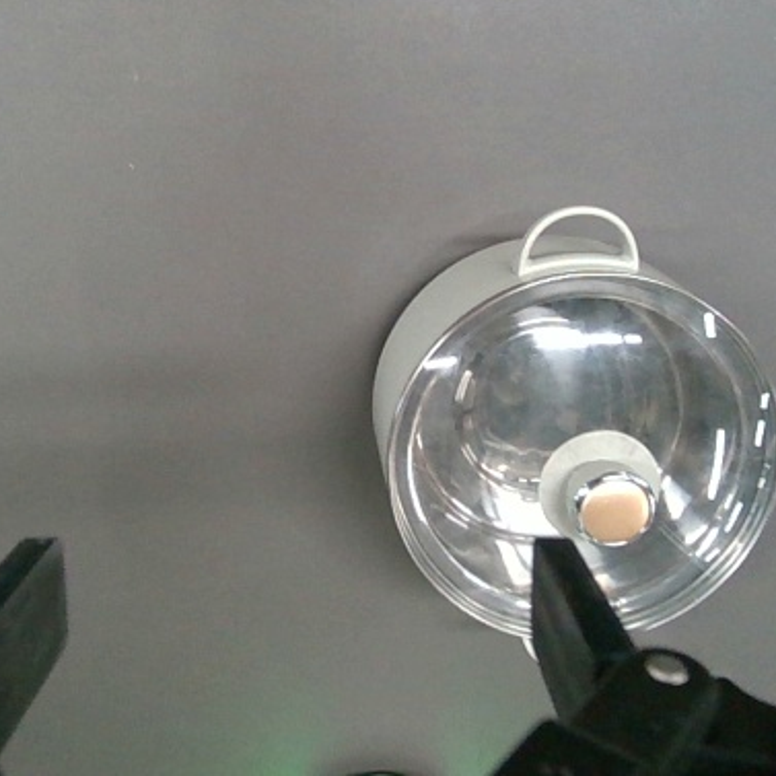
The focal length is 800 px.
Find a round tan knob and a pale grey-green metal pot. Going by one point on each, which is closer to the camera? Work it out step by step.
Round tan knob: pixel (616, 509), depth ≈ 42.4 cm
Pale grey-green metal pot: pixel (495, 375), depth ≈ 58.1 cm
Comparison: 42.4 < 58.1
Answer: round tan knob
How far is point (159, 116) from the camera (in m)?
0.56
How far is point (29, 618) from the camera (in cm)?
13.6
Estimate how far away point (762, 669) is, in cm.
66.4
